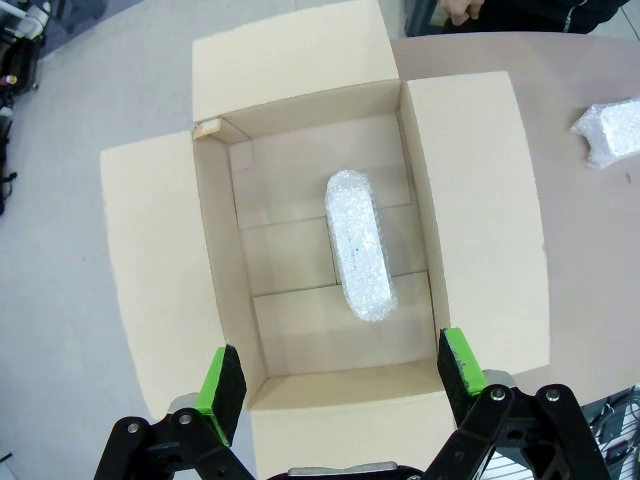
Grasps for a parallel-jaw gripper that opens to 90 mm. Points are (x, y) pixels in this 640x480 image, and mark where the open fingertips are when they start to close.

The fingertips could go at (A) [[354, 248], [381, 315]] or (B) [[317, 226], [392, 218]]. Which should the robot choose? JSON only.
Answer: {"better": "B", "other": "finger_hits_object"}

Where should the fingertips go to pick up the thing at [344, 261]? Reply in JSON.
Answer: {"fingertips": [[329, 254], [391, 239]]}

